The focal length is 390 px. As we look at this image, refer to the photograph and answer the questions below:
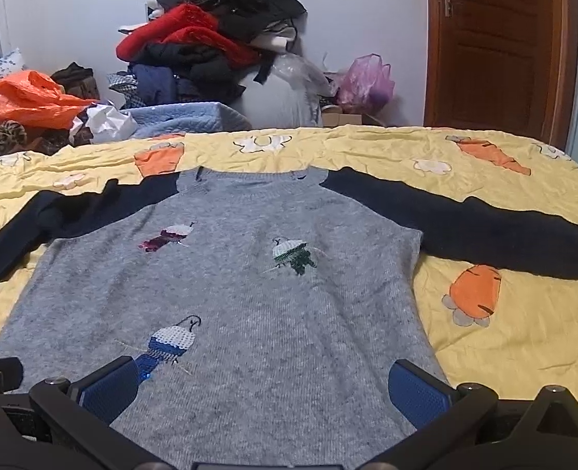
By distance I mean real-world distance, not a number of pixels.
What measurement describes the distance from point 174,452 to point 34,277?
25.8 cm

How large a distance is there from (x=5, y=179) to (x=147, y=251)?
49.9cm

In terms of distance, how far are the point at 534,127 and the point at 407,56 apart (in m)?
0.968

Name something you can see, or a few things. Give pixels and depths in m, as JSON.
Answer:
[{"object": "brown wooden door", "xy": [499, 26], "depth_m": 1.843}]

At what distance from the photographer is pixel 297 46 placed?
2.208 meters

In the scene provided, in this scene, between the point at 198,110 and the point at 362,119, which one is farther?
the point at 362,119

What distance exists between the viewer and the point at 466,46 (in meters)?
1.956

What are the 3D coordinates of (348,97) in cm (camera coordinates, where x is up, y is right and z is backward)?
(74.8, 32.5, -199.8)

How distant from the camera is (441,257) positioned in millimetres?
366

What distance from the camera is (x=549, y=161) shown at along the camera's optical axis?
60.7cm

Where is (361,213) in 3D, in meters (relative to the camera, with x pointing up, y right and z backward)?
(0.025, 0.082, -0.435)

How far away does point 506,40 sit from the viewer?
187.8 cm

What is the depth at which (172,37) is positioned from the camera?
1.580 metres

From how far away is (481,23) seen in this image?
73.33 inches

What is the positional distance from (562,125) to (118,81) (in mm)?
1906

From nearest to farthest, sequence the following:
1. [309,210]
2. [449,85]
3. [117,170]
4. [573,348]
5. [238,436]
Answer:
[238,436], [573,348], [309,210], [117,170], [449,85]

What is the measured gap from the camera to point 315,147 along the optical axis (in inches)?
25.77

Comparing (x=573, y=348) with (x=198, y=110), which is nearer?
(x=573, y=348)
